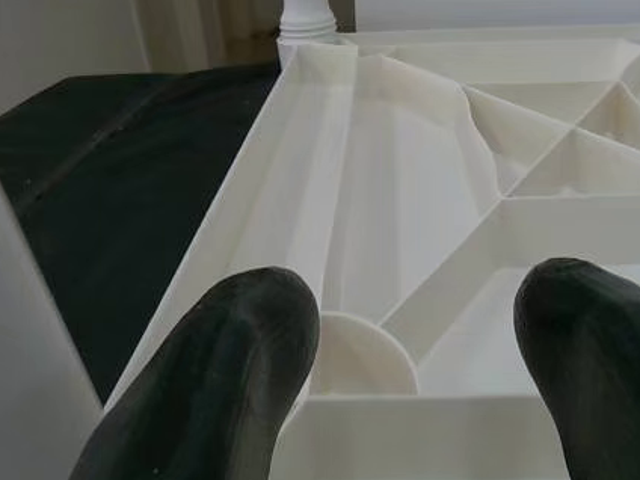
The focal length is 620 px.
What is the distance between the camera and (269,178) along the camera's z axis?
1.066ft

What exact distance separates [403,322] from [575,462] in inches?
4.62

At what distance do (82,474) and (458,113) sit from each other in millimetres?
351

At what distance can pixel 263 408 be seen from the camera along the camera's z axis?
0.08m

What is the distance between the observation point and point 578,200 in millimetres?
249

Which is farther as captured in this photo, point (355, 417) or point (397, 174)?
point (397, 174)

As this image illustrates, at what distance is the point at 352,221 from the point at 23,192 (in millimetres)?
215

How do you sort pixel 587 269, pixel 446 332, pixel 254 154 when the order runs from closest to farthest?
pixel 587 269, pixel 446 332, pixel 254 154

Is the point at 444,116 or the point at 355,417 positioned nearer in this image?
the point at 355,417

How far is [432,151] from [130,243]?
176 millimetres

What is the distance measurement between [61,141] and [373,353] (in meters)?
0.37

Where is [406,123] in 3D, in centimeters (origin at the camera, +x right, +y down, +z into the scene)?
(5.8, -7.8, 40.5)

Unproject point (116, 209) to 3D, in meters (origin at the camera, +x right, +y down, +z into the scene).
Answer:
(-0.111, -0.017, 0.349)

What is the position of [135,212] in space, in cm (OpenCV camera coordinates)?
(-10.0, -1.6, 34.3)

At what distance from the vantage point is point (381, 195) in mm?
320

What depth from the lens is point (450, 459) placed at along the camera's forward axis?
15.3 centimetres

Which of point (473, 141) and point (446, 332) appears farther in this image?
point (473, 141)

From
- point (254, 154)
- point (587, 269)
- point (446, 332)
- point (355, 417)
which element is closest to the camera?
point (587, 269)

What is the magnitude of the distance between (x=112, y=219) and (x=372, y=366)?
20.8 cm

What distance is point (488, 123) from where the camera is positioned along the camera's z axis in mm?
368

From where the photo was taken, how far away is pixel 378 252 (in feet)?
0.89

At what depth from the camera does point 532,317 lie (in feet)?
0.31

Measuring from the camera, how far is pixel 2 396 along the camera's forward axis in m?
0.09
